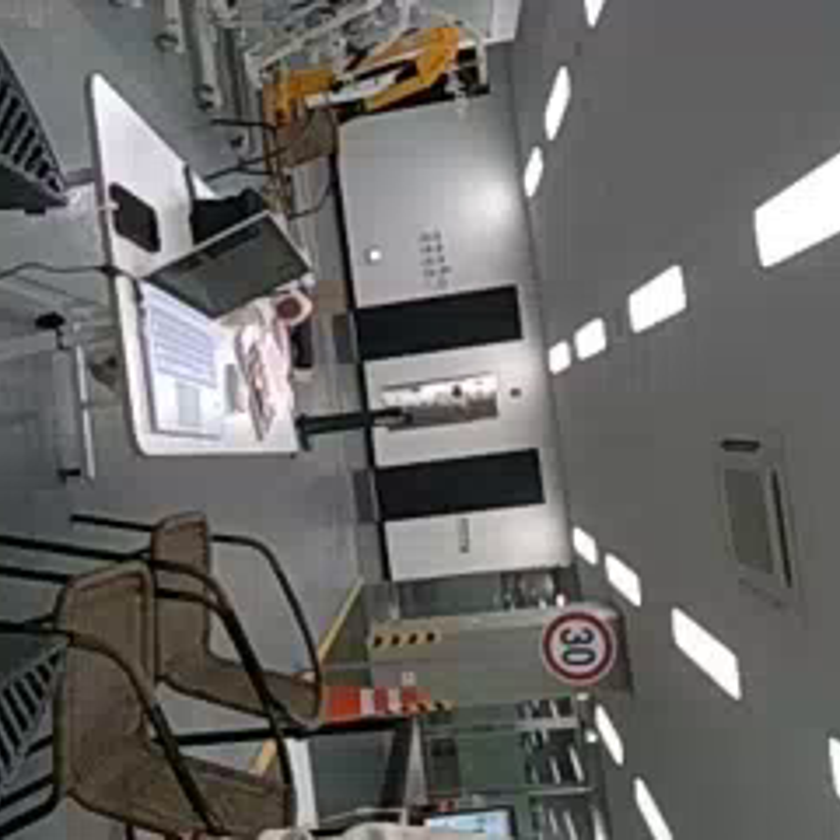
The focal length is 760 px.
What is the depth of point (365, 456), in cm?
839.1
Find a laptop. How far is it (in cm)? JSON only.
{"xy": [246, 260], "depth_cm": 131.4}
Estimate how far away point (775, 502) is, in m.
3.687
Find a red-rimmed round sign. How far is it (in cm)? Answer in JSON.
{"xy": [575, 652], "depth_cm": 468.7}
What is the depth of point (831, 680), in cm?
345.3
